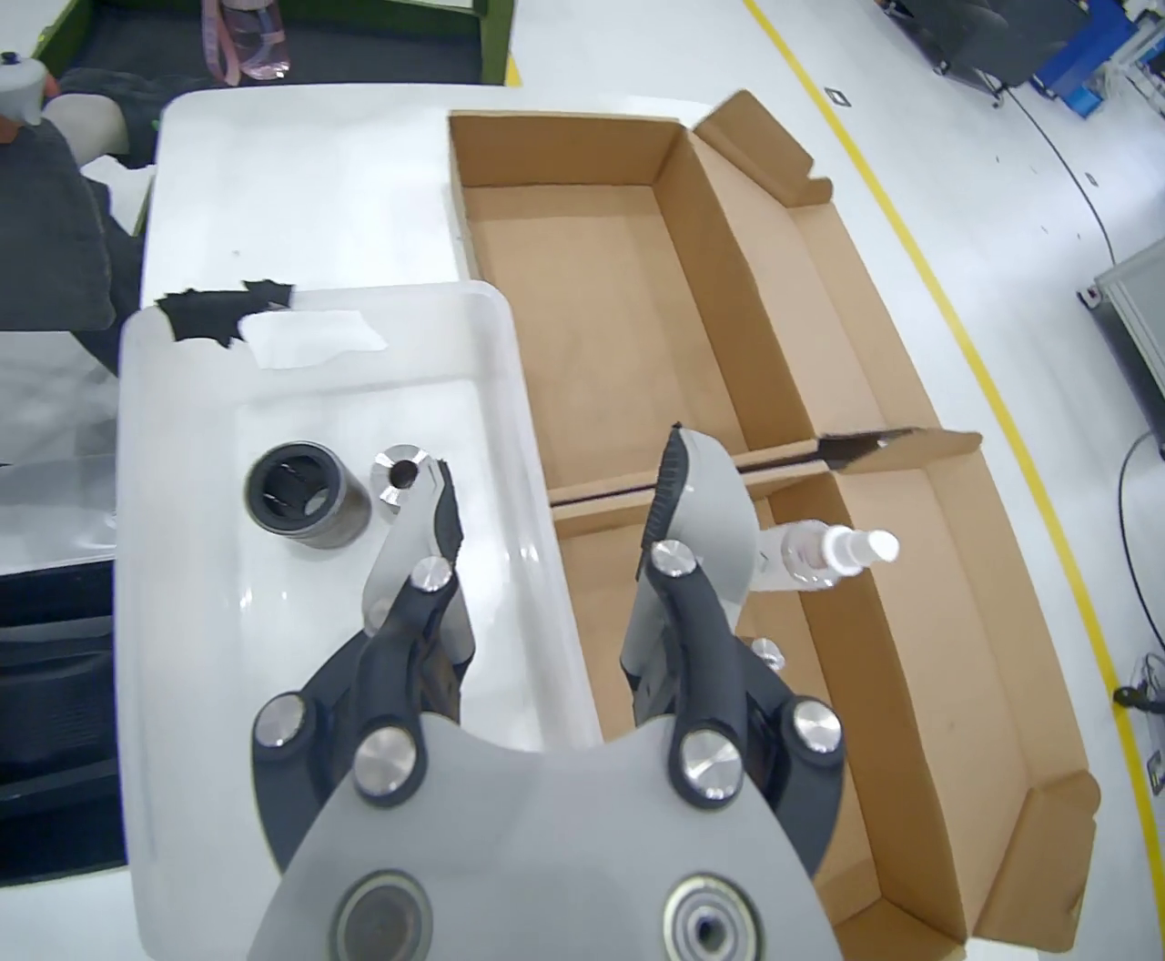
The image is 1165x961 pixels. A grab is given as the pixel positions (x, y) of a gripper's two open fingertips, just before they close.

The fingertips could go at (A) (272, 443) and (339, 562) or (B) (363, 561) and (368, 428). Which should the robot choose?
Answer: A

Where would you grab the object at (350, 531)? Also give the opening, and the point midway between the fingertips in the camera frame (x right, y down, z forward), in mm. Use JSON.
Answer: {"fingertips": [[268, 551], [355, 451]], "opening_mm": 73, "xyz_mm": [-150, 23, 256]}

